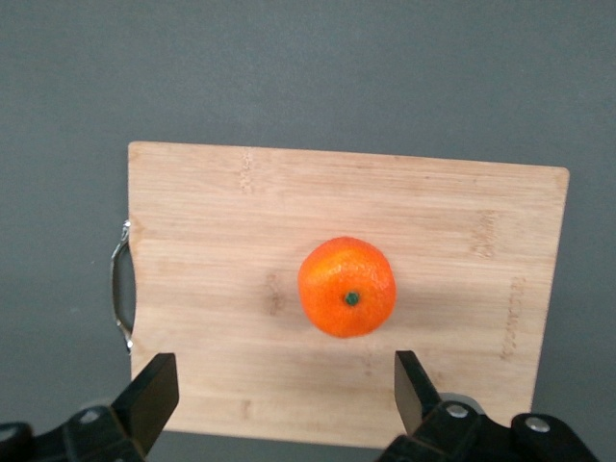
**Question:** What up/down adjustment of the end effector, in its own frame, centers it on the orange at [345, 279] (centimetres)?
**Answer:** up 2.8 centimetres

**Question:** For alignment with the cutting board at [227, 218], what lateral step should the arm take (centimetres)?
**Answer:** left 5.4 centimetres

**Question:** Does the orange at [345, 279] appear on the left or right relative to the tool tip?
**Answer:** right

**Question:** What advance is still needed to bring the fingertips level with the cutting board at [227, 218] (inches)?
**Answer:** 5.1 inches

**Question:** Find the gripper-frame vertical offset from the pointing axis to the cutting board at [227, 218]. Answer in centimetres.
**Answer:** up 6.4 centimetres

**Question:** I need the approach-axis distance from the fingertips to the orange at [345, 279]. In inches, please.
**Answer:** 2.9 inches

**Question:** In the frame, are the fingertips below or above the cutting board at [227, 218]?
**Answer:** below

